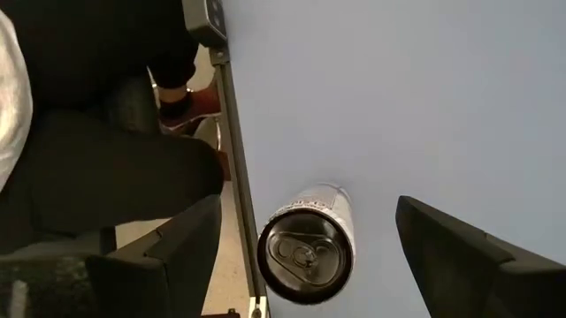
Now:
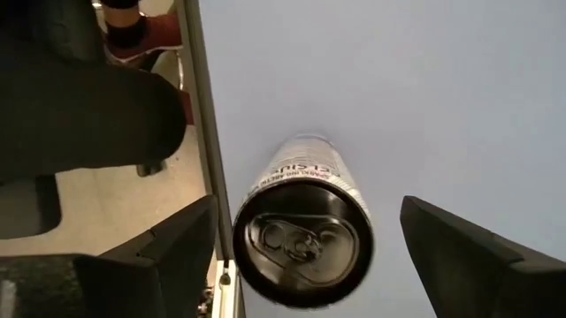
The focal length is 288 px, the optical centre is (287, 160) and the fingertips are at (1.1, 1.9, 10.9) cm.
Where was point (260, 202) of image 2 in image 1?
[276, 224]
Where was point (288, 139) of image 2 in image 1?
[306, 186]
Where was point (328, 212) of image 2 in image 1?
[322, 233]
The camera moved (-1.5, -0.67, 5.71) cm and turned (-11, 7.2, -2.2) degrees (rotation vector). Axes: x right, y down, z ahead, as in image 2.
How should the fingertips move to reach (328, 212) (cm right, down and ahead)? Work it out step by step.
Same point in image 1: (322, 233)
Lens distortion: small
Corrected for the turn = (322, 233) rotated by (11, -7.2, 2.2) degrees = (283, 176)
Parallax in x = 283 - 328 = -45 px
Pixels from centre = 283 - 287 = -4 px
Depth = (focal length * move right - pixels from centre * move ahead) / parallax = (288 * (-1.5) - (-4) * 5.71) / (-45) = (-432 - (-22.84)) / (-45) = -409.16 / (-45) = 9.1 cm
Right of the camera = (x - centre x) * depth / focal length = (328 - 287) * 9.1 / 288 = 1.3 cm
Down from the camera = (y - centre y) * depth / focal length = (212 - 160) * 9.1 / 288 = 1.6 cm
Offset = (right, down, depth) - fingertips = (1.3, 1.6, 9.1) - (1.1, 1.9, 10.9) = (0.2, -0.3, -1.8) cm
Would the fingertips close on that exact spot? yes
